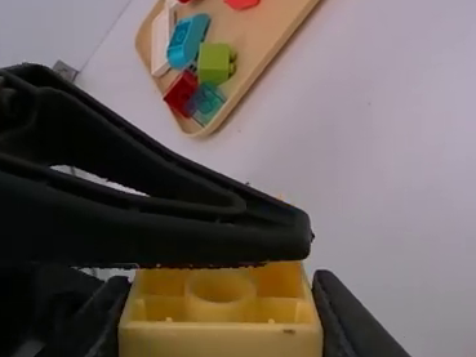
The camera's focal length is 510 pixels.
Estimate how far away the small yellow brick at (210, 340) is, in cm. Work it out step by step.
Real span ≈ 3.0 cm
Edges: (119, 340), (321, 340)
Apparent span = 321 − 119 = 202 px
Distance = focal length × real span ÷ apparent span = 510 × 3.0 ÷ 202 = 7.6 cm
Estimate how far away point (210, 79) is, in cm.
48.4
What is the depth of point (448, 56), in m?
0.32
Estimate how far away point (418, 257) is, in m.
0.28
